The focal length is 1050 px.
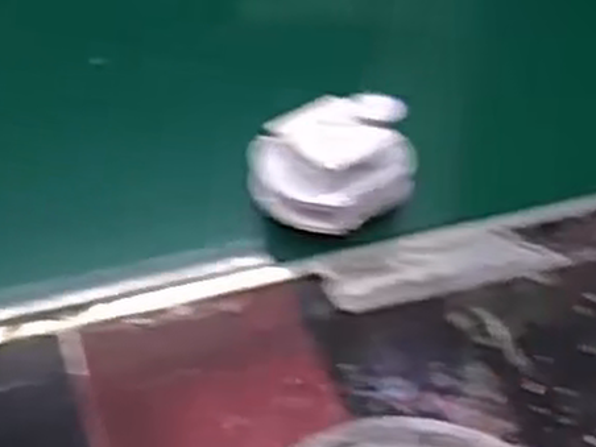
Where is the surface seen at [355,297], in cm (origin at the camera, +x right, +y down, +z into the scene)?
(2.6, 3.4, 49.0)

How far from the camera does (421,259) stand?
51.0 centimetres

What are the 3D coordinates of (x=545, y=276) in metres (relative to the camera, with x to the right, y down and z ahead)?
(0.113, 0.025, 0.502)

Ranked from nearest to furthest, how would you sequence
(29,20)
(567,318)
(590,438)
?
(590,438), (567,318), (29,20)

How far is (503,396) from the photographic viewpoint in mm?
451

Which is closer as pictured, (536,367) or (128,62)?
(536,367)

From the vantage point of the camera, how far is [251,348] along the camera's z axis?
18.46 inches

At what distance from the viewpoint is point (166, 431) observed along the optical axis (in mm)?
434

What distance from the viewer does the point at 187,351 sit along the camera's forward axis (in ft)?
1.531

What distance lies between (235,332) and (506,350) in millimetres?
118

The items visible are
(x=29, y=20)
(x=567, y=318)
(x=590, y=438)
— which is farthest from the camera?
(x=29, y=20)

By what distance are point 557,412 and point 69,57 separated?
530mm

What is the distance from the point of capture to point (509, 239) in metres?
0.521

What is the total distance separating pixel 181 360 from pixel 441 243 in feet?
0.466

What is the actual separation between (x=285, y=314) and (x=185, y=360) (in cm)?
5.2

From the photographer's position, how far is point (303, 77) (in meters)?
1.010

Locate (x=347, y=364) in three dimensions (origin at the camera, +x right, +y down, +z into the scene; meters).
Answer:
(0.021, 0.061, 0.461)

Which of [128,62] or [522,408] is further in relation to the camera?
[128,62]

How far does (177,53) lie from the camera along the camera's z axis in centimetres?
90.3

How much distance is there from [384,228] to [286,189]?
5.6cm

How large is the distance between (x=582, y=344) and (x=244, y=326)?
0.147 m

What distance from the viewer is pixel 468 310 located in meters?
0.485

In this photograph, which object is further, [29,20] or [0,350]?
[29,20]
